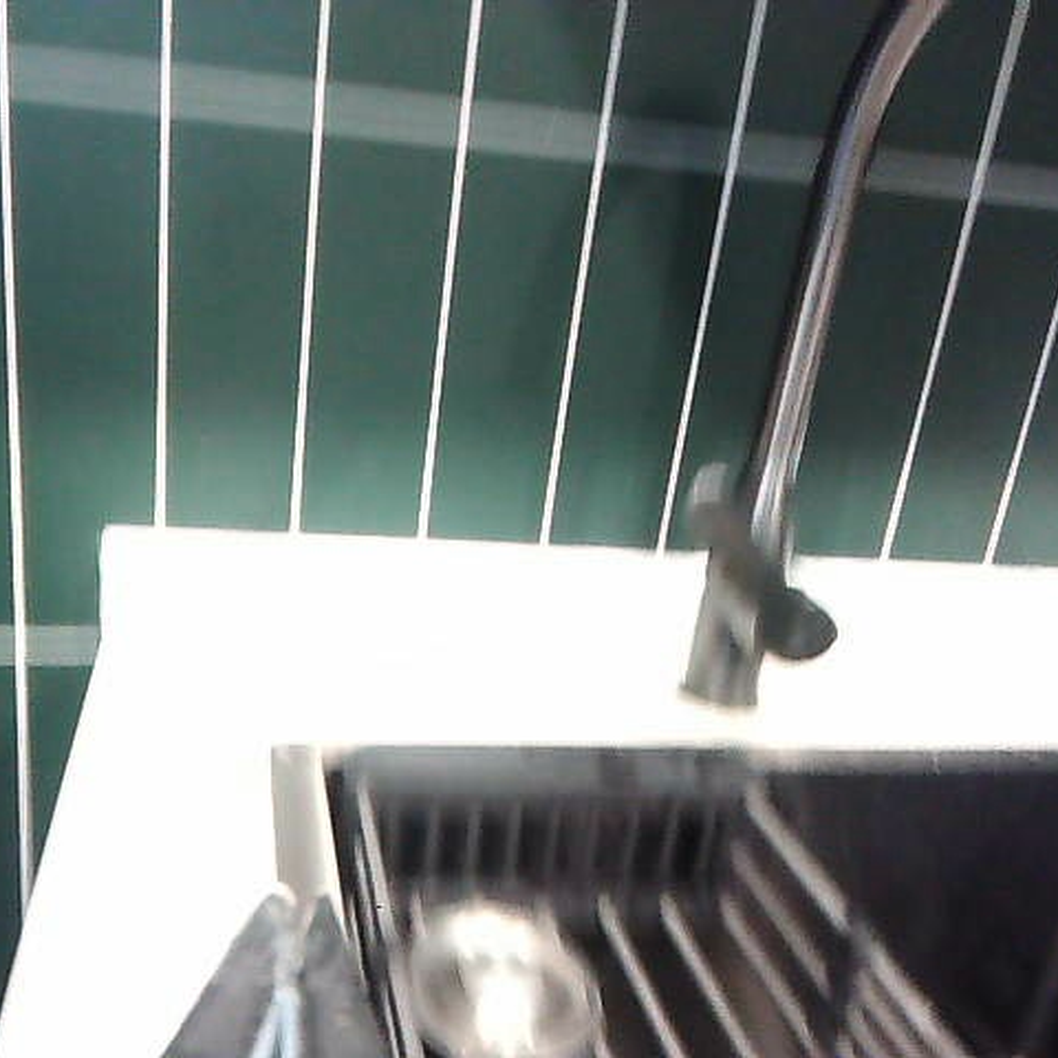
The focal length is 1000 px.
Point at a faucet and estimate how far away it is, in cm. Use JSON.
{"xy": [752, 618], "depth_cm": 49.5}
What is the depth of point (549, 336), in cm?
57.3
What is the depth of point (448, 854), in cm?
48.4
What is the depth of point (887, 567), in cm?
65.7
